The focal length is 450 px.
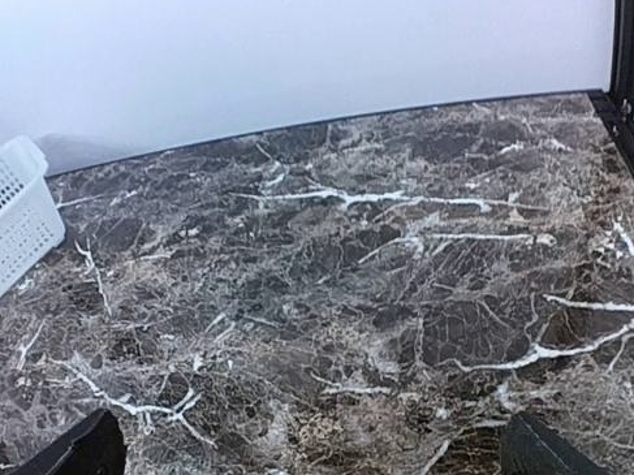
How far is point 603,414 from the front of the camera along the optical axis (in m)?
0.230

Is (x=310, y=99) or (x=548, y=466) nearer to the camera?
(x=548, y=466)

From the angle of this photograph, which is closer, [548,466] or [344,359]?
[548,466]

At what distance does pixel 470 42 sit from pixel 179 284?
0.416 meters

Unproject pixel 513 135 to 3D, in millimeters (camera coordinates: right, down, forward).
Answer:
(206, -104, 427)

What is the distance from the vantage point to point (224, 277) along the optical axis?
409 mm

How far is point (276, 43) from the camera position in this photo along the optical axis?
502 mm

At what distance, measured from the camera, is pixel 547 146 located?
15.84 inches

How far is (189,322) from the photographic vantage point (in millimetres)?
384

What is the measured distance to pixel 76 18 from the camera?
1.641 feet

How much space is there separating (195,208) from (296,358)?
24.0 cm

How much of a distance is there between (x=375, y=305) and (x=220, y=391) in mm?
138

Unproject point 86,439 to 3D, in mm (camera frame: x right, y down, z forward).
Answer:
(-49, 44, 80)

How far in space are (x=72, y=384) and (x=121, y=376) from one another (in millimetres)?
62

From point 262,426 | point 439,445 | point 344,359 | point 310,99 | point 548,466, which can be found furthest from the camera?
point 310,99

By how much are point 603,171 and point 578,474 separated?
1.256ft

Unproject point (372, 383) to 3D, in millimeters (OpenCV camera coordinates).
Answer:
(39, 102, 299)

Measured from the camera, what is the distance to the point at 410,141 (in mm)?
468

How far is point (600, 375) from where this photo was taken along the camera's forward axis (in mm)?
247

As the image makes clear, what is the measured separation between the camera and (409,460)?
255 millimetres

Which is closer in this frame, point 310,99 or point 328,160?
point 328,160

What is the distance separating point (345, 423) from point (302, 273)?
14.3 centimetres

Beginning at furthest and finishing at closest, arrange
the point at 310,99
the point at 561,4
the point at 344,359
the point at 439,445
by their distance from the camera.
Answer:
the point at 310,99
the point at 561,4
the point at 344,359
the point at 439,445
